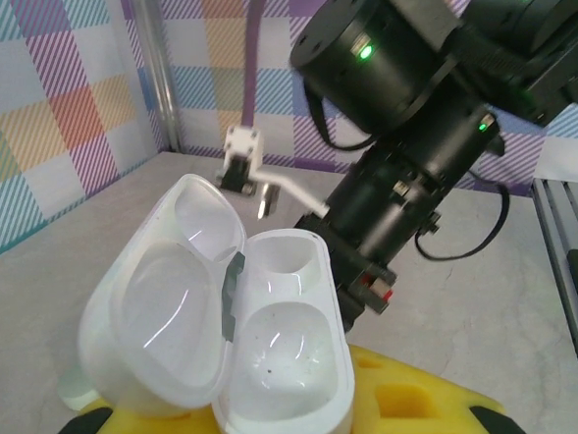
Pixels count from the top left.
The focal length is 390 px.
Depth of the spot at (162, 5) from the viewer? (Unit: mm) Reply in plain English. The spot at (162, 5) lies at roughly 748 millimetres from the camera.
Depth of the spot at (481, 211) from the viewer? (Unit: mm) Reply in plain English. The spot at (481, 211) lies at roughly 579 millimetres from the camera.
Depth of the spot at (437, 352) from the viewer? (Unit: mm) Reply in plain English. The spot at (437, 352) lies at roughly 371 millimetres from the camera.
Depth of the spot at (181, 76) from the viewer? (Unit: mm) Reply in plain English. The spot at (181, 76) lies at roughly 815 millimetres from the camera.
